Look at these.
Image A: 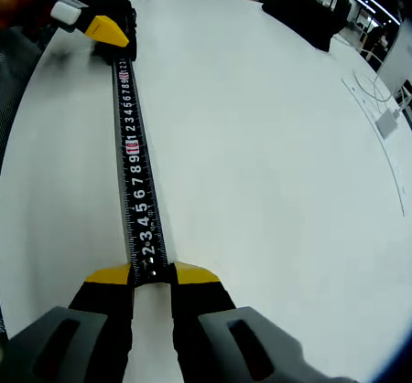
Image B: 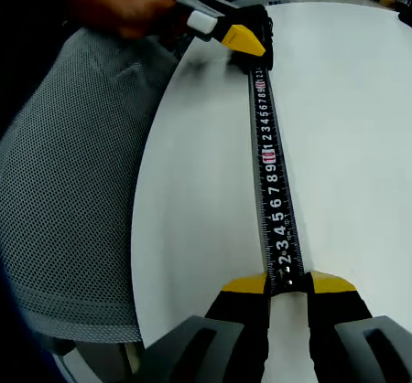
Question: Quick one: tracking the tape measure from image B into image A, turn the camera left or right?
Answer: Left.

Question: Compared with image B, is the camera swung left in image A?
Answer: No.

